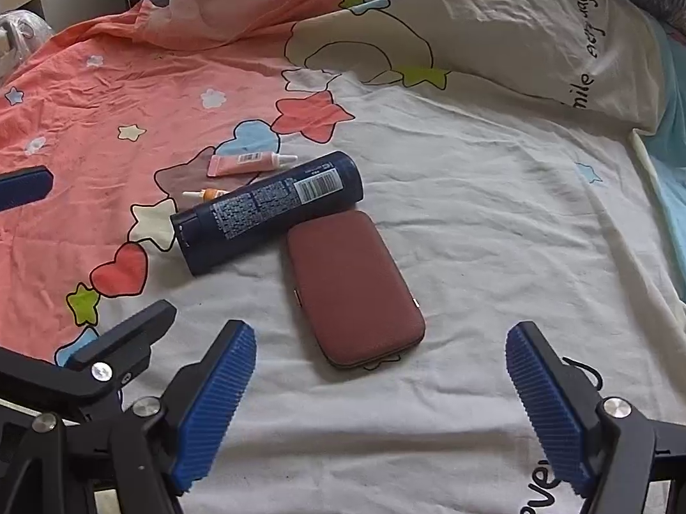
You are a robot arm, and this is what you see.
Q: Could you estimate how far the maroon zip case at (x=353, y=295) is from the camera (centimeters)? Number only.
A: 22.6
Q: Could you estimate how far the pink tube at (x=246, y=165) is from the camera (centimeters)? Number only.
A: 30.3
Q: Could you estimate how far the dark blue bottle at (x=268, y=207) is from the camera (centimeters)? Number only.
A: 24.8
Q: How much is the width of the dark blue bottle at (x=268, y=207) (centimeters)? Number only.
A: 4.0
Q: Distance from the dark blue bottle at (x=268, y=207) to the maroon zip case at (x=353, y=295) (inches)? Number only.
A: 3.2
